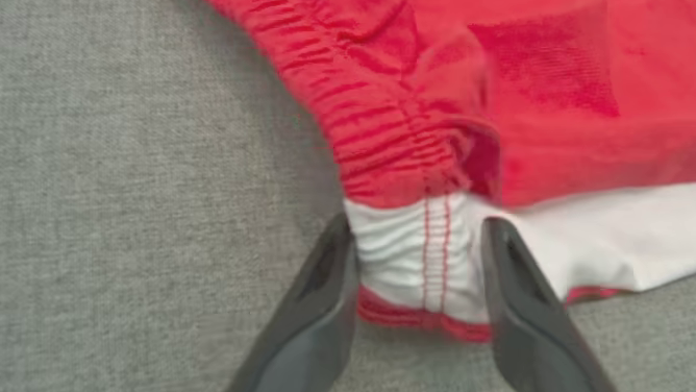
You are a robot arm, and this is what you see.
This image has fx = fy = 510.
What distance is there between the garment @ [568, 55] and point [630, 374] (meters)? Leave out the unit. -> 0.089
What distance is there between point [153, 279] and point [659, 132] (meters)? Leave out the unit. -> 0.139
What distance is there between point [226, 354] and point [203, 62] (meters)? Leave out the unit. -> 0.077
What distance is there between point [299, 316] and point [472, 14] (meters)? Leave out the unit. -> 0.107
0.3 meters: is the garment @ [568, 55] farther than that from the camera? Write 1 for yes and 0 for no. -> 0
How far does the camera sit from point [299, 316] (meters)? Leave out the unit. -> 0.081
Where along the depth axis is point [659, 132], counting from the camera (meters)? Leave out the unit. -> 0.139
